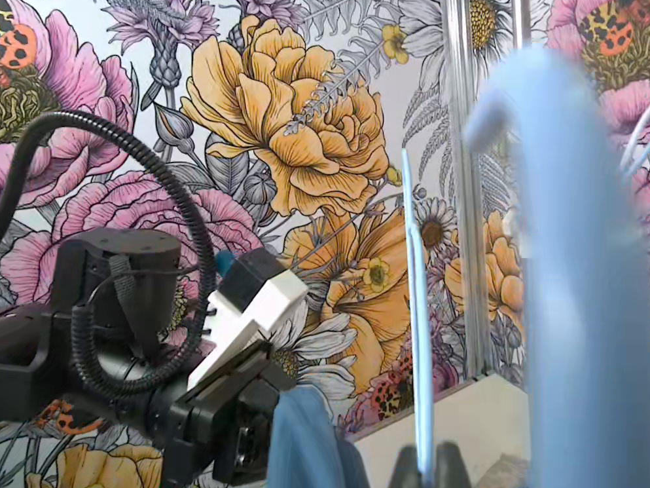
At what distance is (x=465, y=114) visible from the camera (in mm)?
812

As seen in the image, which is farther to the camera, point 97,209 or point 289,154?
point 289,154

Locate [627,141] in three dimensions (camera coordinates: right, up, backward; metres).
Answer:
(0.423, 0.132, -0.532)

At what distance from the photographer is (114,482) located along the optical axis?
767 mm

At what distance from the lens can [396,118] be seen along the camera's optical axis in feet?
2.572

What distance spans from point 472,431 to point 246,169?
558mm

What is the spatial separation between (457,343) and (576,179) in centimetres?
94.9

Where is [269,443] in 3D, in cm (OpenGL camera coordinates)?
(-3.3, -12.8, -33.4)

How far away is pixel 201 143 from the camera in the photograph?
0.697 m

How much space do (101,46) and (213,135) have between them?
16.5 cm

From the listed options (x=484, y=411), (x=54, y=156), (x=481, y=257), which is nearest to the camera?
(x=54, y=156)

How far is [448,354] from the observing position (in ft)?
3.054

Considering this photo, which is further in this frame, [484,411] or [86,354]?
[484,411]

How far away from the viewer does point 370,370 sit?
86.6 centimetres

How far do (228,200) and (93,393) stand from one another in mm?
398

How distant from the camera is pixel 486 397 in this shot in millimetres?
823

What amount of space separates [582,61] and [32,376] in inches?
27.71

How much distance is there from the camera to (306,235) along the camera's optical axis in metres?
0.773

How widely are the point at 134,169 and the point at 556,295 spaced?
2.288 ft

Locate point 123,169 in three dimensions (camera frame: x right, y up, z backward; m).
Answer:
(-0.263, 0.098, -0.675)

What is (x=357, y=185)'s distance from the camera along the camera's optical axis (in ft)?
2.576

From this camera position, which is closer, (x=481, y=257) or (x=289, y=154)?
(x=289, y=154)

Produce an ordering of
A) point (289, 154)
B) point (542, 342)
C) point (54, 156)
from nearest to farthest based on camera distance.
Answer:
point (542, 342), point (54, 156), point (289, 154)
